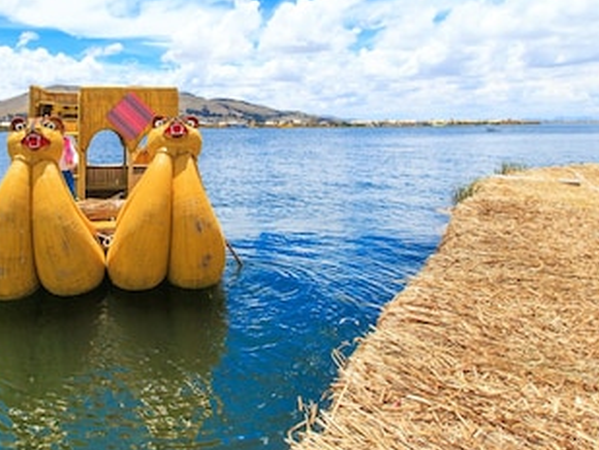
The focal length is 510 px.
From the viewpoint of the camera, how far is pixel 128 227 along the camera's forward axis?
10.8 meters

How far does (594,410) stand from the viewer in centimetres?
612

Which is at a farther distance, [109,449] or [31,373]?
[31,373]

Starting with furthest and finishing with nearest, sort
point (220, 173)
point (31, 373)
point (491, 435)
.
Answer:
point (220, 173) → point (31, 373) → point (491, 435)

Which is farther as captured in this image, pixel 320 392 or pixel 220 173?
pixel 220 173

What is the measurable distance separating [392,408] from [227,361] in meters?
4.61

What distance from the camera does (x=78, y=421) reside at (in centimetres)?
766

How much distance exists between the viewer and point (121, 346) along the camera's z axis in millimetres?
10066

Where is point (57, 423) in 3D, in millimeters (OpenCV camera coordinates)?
(-3666, 2993, 7572)

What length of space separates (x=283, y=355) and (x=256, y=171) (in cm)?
3980

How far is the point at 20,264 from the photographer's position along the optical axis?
10.1 m

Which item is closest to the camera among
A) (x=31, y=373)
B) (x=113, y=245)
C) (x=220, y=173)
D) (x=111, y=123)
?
(x=31, y=373)

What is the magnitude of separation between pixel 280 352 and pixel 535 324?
432 centimetres

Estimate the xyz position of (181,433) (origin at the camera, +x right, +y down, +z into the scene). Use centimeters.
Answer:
(-177, 297, 765)

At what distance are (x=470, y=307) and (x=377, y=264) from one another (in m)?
8.51

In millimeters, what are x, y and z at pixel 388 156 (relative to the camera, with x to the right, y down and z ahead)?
(11040, -9433, 71861)

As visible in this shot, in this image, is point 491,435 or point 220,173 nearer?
point 491,435

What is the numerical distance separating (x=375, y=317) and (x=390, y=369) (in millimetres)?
6133

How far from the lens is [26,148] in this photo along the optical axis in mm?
9757

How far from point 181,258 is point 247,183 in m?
28.2

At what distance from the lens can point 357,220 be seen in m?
24.8

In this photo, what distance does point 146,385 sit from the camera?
29.0ft

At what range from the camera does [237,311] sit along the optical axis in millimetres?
12407
